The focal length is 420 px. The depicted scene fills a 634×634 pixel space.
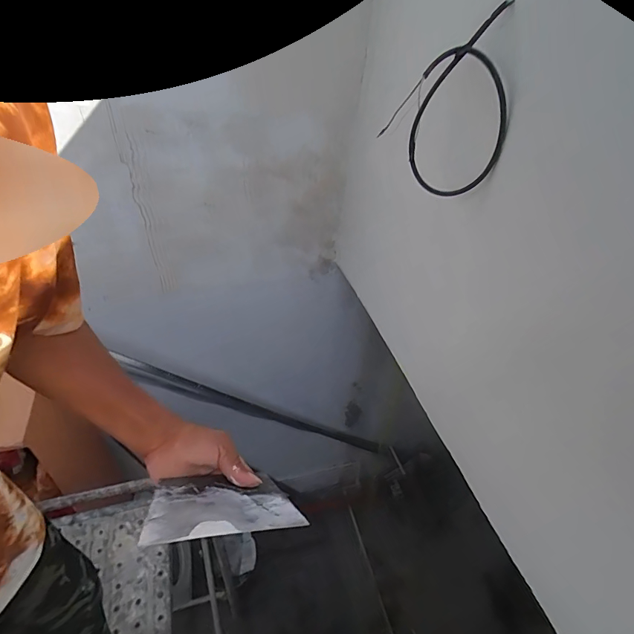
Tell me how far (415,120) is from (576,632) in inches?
39.81

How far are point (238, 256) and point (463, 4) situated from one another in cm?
124.1

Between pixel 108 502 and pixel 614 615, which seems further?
pixel 108 502

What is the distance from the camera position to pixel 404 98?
0.85m

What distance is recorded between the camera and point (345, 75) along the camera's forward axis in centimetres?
130.0

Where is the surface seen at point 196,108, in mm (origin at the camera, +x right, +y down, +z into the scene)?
(-383, -663, 1330)

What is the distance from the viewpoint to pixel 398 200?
3.336ft

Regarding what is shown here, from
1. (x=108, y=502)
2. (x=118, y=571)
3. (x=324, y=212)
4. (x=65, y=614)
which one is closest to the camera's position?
(x=65, y=614)

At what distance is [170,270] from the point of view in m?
1.69

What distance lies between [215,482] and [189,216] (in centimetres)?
123.2

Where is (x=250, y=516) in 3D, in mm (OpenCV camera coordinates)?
(-65, 192, 399)

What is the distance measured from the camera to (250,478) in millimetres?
445

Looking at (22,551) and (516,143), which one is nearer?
(22,551)

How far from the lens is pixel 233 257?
5.805 feet

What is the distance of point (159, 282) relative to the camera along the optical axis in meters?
1.70

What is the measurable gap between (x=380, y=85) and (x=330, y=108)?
387 mm

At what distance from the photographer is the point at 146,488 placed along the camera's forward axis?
1313 millimetres

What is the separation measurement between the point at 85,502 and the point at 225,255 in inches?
39.67

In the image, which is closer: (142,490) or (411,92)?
(411,92)

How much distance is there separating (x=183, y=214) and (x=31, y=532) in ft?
3.74

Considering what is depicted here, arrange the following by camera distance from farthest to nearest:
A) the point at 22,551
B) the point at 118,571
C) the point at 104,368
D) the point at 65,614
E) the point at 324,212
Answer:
the point at 324,212
the point at 118,571
the point at 65,614
the point at 22,551
the point at 104,368

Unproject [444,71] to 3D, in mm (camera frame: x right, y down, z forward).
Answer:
(227, -435, 747)

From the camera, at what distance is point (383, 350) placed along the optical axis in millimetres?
2311
